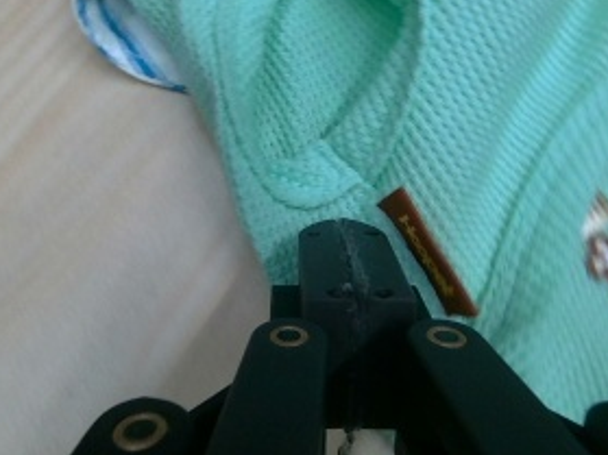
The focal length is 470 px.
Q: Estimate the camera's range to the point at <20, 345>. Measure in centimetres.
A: 10.9 cm.
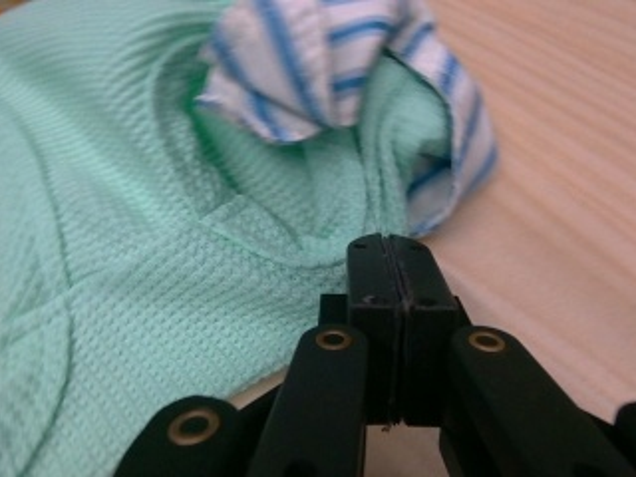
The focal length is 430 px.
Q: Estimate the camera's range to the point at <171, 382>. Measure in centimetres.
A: 8.9 cm.
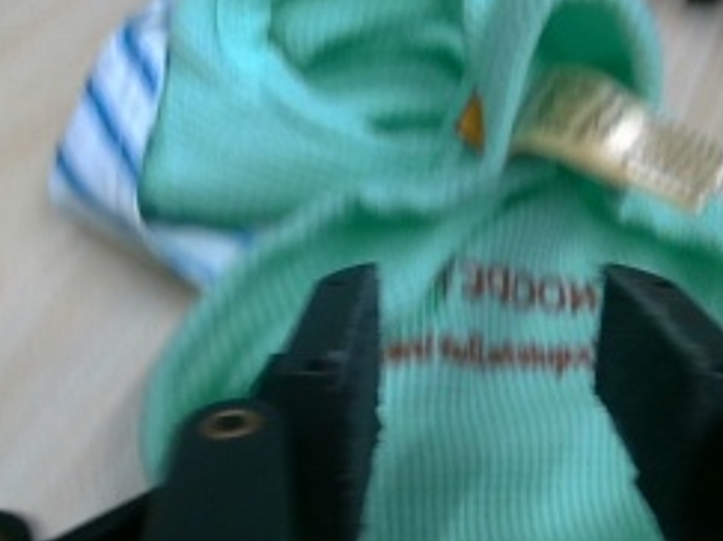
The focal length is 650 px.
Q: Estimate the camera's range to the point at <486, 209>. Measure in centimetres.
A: 15.7 cm.
